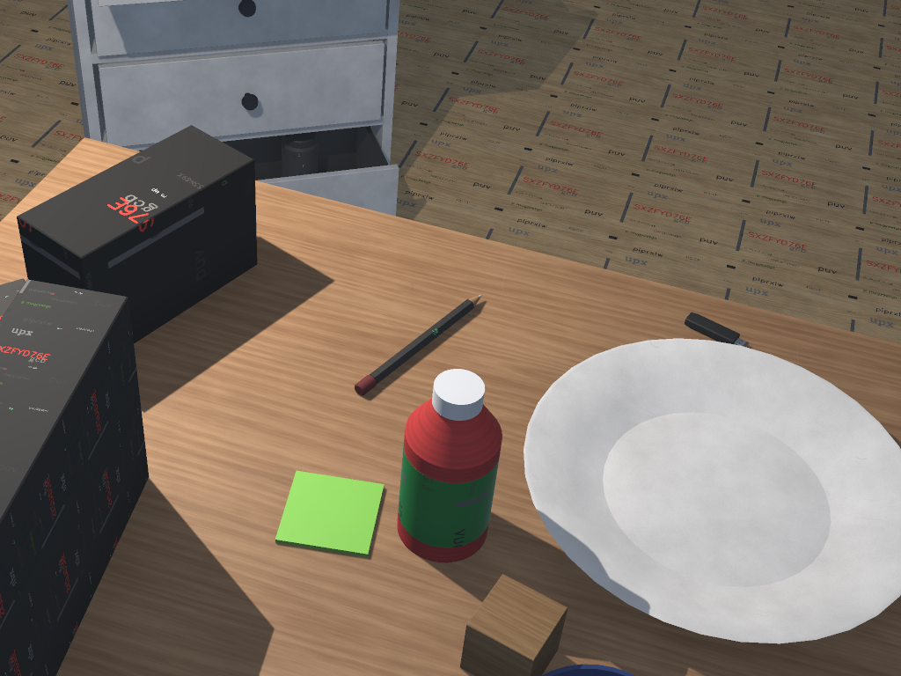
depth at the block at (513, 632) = 28 inches
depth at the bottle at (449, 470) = 29 inches
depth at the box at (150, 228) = 35 inches
